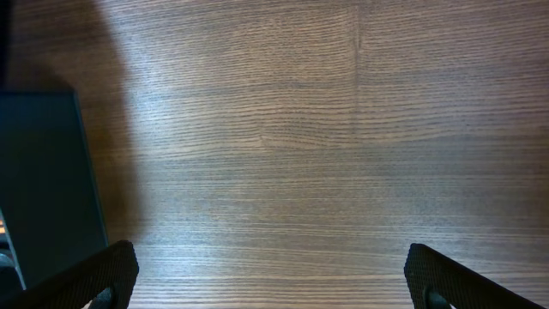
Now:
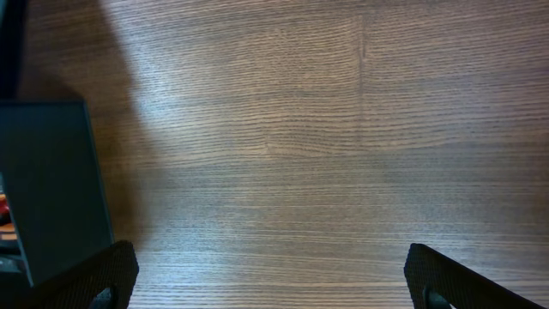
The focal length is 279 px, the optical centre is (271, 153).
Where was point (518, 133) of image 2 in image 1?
[512, 126]
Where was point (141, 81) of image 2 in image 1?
[133, 72]
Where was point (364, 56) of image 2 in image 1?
[360, 47]
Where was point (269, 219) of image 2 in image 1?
[264, 212]
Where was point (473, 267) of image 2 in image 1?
[466, 260]
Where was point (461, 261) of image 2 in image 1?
[455, 254]
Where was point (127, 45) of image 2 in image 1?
[118, 34]
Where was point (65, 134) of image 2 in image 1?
[55, 125]
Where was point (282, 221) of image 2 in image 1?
[276, 214]
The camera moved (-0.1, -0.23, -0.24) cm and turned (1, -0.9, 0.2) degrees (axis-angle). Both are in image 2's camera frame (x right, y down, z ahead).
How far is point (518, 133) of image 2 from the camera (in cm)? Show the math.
In image 1: (512, 126)
Lens distortion: small
Without the rotation = (512, 126) rotated by (-1, 0.9, -0.2) degrees = (519, 130)
Shift in y = 130 - 133 = -3 px, too small to triangulate
Depth ≈ 20.4 cm
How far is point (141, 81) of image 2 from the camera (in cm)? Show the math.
In image 1: (133, 72)
Lens distortion: small
Without the rotation = (133, 72) rotated by (-1, 0.9, -0.2) degrees = (139, 78)
Shift in y = 78 - 81 = -3 px, too small to triangulate
Depth ≈ 23.3 cm
